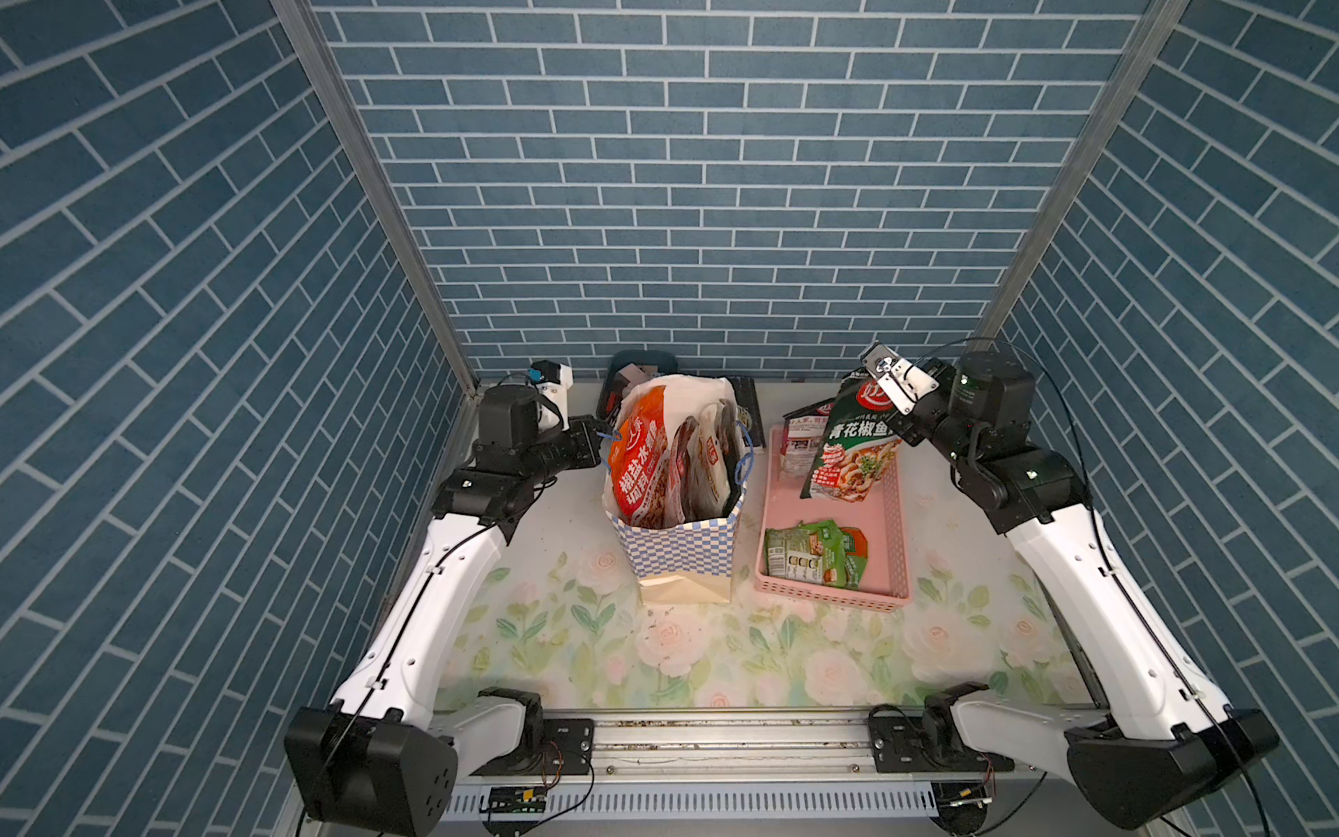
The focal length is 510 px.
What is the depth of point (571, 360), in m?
1.238
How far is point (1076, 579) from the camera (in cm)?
43.4
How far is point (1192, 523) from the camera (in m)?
0.681
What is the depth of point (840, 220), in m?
0.966
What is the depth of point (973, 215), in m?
0.963
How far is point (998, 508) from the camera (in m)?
0.484
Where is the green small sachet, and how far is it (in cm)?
(827, 552), 90.6 cm
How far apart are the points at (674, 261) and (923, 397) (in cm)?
59.8
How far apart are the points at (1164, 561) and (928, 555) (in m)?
0.329
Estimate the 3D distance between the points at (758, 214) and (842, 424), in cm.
45.1
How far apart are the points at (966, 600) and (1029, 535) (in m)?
0.518
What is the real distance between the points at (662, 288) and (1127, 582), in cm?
88.3
